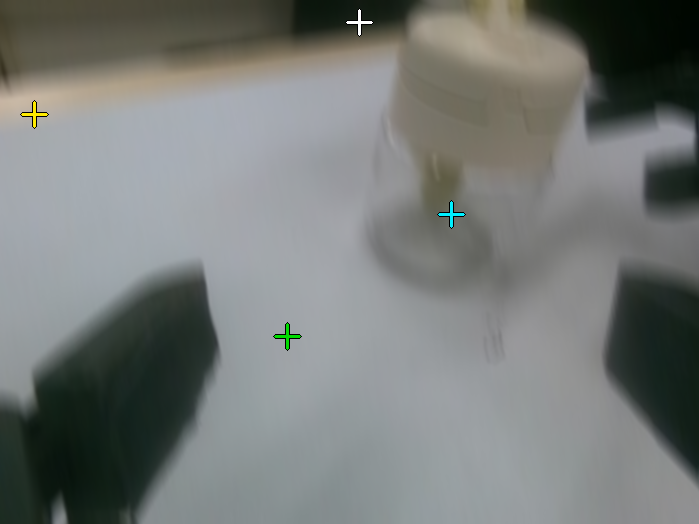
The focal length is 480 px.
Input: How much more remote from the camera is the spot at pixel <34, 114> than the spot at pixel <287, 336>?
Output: 10.2 cm
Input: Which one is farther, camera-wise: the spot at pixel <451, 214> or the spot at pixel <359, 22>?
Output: the spot at pixel <359, 22>
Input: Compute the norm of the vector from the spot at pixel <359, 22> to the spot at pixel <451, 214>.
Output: 128.1 cm
